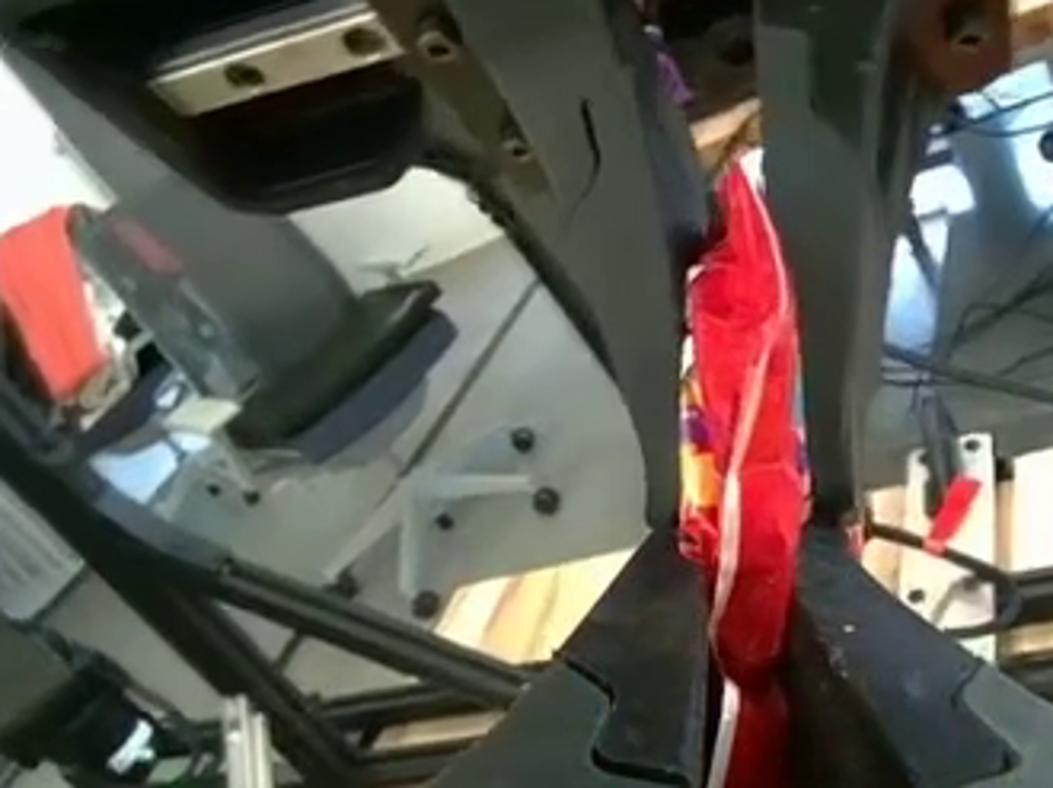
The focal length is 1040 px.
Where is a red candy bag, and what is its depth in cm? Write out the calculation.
Position in the image: (741, 438)
Opposite edges: (684, 529), (799, 529)
Apparent size = 799 - 684 = 115 px
Real size: about 1.1 cm
Depth = focal length * real size / apparent size = 1040 * 1.1 / 115 = 9.9 cm
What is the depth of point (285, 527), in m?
3.266
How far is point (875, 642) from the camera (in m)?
0.079
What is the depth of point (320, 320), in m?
2.882
